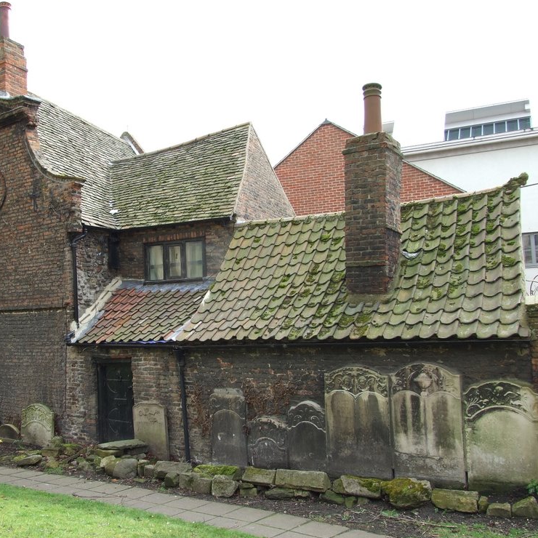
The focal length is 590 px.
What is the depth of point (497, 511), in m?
7.500
